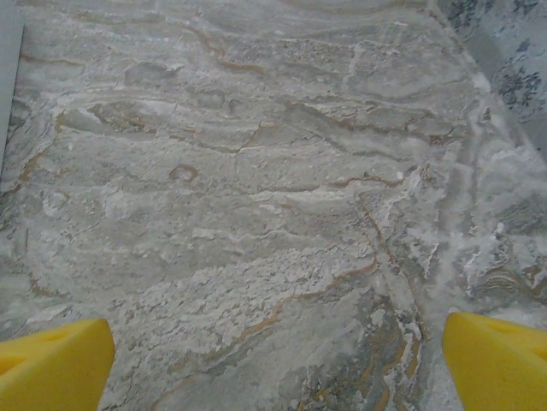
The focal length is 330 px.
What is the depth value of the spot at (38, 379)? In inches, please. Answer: About 2.6 inches.
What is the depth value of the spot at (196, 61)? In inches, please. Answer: About 8.6 inches.
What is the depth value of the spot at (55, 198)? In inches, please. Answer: About 6.3 inches.
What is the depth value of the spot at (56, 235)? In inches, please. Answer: About 6.0 inches.
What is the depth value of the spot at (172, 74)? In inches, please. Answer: About 8.3 inches.
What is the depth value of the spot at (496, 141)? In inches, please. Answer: About 8.8 inches.
